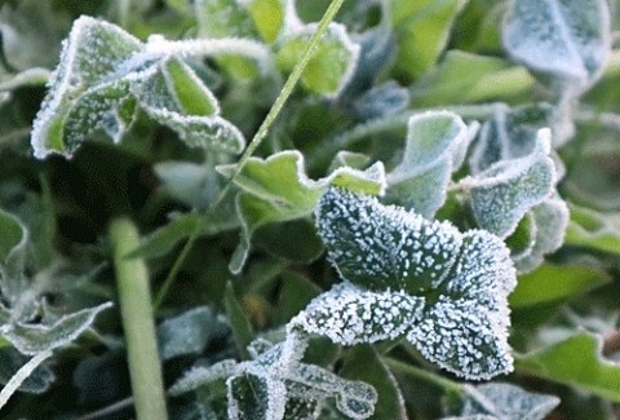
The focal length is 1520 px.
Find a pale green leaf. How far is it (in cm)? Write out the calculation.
Position in the image: (287, 191)
Endpoints: (237, 208), (381, 163)
Size in the image = sqrt((381 - 237)^2 + (208 - 163)^2) = 151 px
Actual size: about 3.2 cm
Distance = focal length * actual size / size in the image = 1520 * 3.2 / 151 = 32.2 cm
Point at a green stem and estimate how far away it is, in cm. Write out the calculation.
Position in the image: (424, 375)
Endpoints: (384, 359), (465, 390)
Size in the image = sqrt((465 - 384)^2 + (390 - 359)^2) = 87 px
Actual size: about 1.9 cm
Distance = focal length * actual size / size in the image = 1520 * 1.9 / 87 = 33.2 cm
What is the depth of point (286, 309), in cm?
33.5
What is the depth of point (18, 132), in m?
0.350
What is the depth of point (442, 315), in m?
0.293
